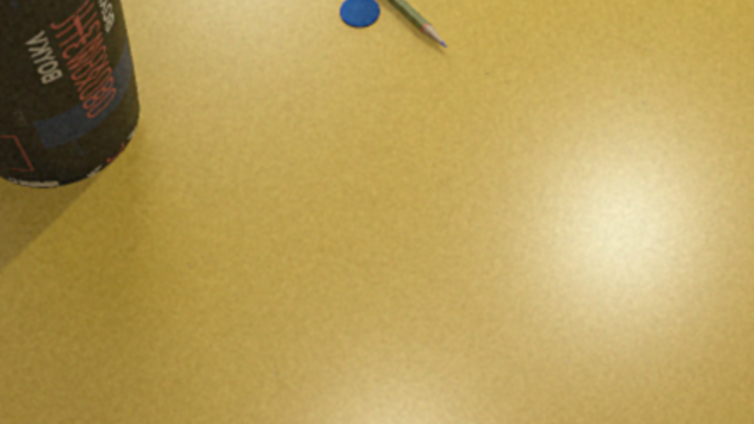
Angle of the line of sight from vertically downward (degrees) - 30 deg
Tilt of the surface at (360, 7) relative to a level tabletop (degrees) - 0 deg
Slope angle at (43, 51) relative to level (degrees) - 88 deg
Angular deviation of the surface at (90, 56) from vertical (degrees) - 2 deg
